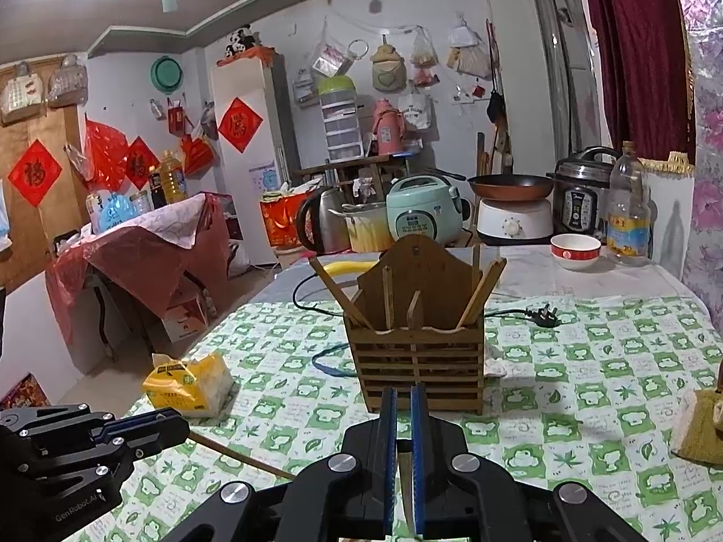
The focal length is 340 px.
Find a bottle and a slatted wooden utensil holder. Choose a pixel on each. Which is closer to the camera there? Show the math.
Bottle: at (628, 212), depth ~ 64.5 cm
Slatted wooden utensil holder: at (415, 322), depth ~ 34.4 cm
Comparison: 34.4 < 64.5
Closer: slatted wooden utensil holder
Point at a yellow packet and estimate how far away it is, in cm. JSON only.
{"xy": [195, 388], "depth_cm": 39.2}
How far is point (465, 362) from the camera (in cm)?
35.4
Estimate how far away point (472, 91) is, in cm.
201.2
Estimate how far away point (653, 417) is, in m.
0.306
